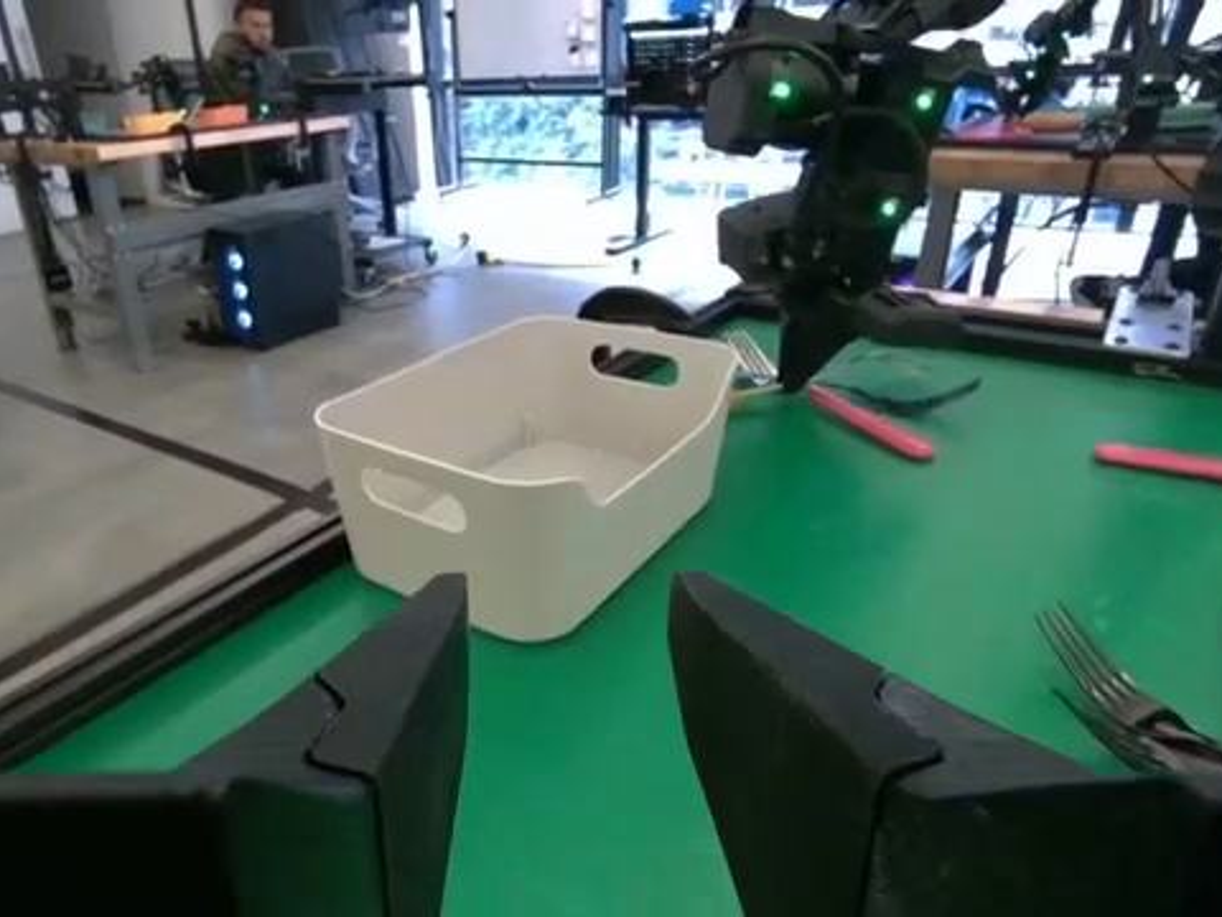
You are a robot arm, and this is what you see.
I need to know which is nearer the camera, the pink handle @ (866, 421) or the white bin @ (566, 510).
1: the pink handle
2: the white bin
2

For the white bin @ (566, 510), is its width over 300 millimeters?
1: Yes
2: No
2

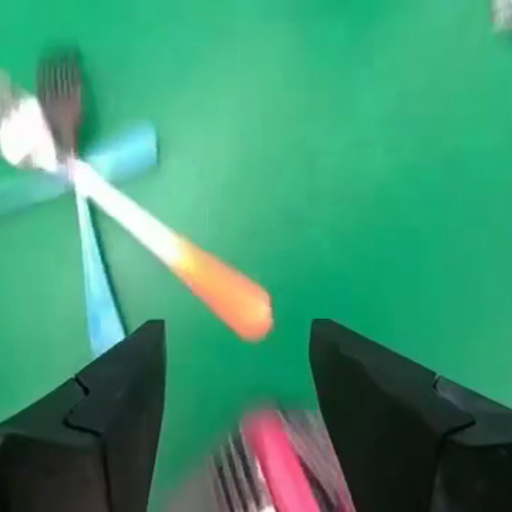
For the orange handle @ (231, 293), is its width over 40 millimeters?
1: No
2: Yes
1

